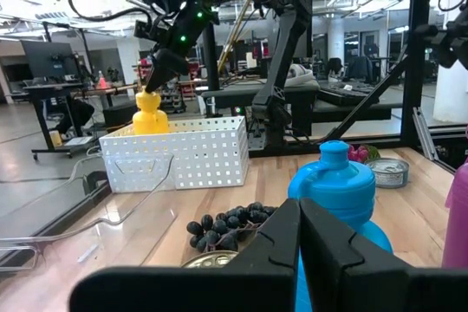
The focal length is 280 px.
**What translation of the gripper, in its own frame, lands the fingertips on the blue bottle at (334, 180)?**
right 3.2 cm, down 2.8 cm, forward 8.7 cm

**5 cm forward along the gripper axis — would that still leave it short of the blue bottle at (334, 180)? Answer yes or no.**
yes

